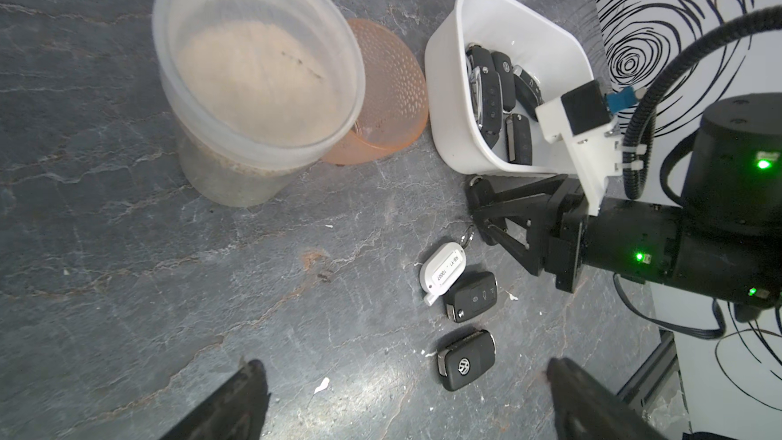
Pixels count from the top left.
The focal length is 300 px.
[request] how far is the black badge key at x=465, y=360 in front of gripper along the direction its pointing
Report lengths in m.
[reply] about 0.115 m
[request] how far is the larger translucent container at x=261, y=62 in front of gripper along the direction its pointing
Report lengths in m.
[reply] about 0.043 m
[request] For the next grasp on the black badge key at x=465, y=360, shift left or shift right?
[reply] right
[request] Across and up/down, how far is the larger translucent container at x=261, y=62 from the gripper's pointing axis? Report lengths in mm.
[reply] 47 mm left; 83 mm up
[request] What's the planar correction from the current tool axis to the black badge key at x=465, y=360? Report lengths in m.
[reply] 0.052 m right; 0.147 m down
